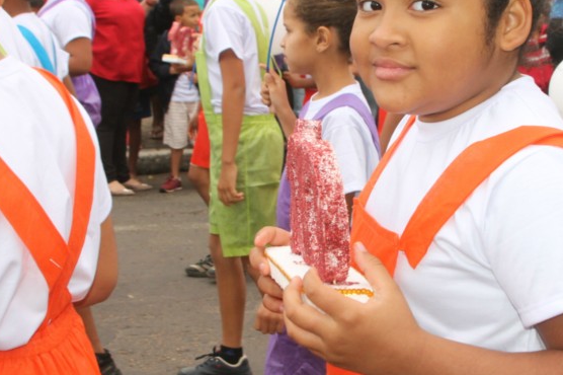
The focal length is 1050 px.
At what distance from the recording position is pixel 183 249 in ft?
23.6

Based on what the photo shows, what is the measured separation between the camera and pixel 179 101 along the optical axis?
9044mm

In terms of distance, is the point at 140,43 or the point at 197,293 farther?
the point at 140,43

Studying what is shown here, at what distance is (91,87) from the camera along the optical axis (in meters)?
7.28

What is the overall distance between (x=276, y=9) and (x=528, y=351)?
3866 mm

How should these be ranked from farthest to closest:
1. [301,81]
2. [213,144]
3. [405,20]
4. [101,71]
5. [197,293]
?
[101,71] > [197,293] > [213,144] > [301,81] > [405,20]

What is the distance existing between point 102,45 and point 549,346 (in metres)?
7.73

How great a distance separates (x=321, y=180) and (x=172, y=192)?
7.54 meters

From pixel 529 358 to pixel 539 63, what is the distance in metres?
5.16

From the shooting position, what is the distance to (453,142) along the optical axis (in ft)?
5.40

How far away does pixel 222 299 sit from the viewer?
4756 mm

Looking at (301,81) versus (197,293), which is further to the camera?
(197,293)

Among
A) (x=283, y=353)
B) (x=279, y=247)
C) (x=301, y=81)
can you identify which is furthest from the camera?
(x=301, y=81)

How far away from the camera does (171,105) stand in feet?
29.8

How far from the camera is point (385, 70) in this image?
1553 mm

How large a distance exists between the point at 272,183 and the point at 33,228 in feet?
10.8

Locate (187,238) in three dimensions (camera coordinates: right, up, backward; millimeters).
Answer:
(-663, -361, -7480)

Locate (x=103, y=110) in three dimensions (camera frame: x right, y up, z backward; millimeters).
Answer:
(-1508, 650, -8933)

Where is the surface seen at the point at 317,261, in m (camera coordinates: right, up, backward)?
(0.06, -0.11, -1.62)

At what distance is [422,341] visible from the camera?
143cm

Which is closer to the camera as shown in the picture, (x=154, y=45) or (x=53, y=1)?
(x=53, y=1)

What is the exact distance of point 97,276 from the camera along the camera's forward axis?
2301mm

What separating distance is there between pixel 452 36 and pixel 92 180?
83 cm
